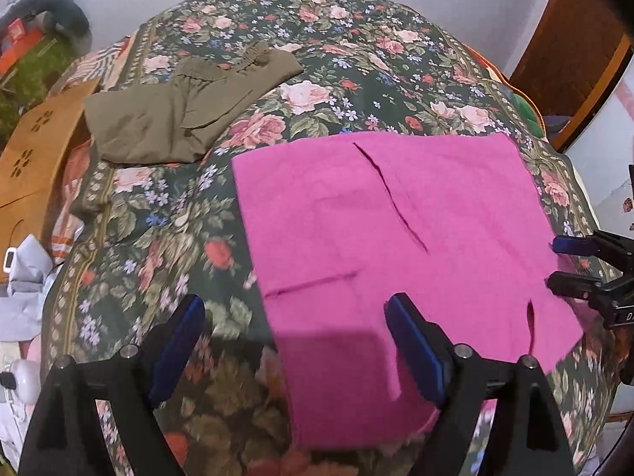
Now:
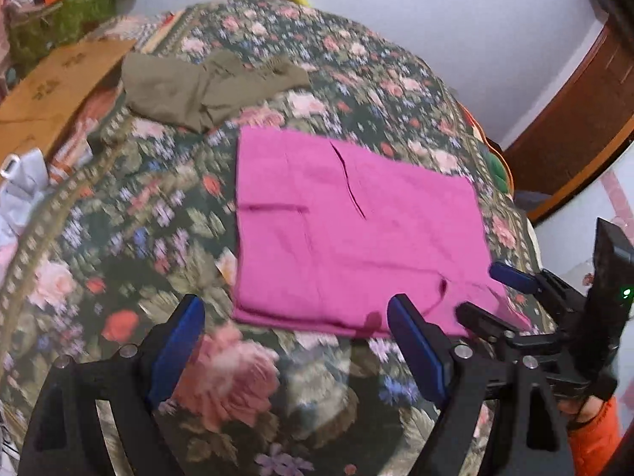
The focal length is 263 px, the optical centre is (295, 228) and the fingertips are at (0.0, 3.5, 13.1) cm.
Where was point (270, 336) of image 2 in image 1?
[346, 454]
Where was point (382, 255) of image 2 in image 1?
[455, 292]
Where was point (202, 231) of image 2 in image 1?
[226, 329]
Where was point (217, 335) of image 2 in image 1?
[283, 462]
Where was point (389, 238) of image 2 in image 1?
[454, 259]
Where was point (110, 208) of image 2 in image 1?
[118, 289]
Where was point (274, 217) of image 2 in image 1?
[312, 299]
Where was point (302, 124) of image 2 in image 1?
[307, 121]
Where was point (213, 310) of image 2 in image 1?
[268, 436]
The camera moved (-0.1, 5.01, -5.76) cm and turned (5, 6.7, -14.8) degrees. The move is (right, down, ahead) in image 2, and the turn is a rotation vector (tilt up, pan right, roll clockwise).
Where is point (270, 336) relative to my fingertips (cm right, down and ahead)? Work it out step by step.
Same point in image 1: (346, 454)
Lens distortion: too large to triangulate
Depth by eye ≈ 13.3 cm
Right of the camera ≈ -1.4 cm
Down from the camera ≈ 5.8 cm
Offset = (right, down, depth) - fingertips = (-1.4, 5.8, 13.3) - (0.0, 3.5, 13.1) = (-1.4, 2.3, 0.2) cm
Between the fingers? no
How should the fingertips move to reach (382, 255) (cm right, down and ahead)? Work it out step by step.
Same point in image 1: (455, 292)
Lens distortion: too large to triangulate
Depth by eye ≈ 18.3 cm
Right of the camera ≈ 6.3 cm
Down from the camera ≈ 1.9 cm
Offset = (right, down, depth) - fingertips = (6.3, 1.9, 18.3) - (0.0, 3.5, 13.1) = (6.3, -1.6, 5.2) cm
Between the fingers? no
